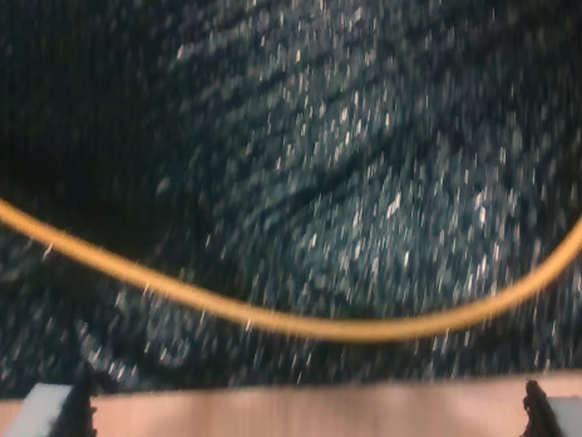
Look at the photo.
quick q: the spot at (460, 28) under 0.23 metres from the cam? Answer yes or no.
No
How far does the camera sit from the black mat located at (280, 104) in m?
About 0.357 metres.
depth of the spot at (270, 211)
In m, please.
I'd estimate 0.350 metres.
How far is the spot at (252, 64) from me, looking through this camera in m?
About 0.361 metres from the camera.
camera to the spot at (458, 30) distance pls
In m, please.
Roughly 0.353 metres from the viewpoint.
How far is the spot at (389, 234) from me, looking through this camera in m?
Looks like 0.343 metres.
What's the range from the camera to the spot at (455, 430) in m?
The depth is 0.383 metres.
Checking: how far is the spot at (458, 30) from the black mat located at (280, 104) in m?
Looks like 0.089 metres.
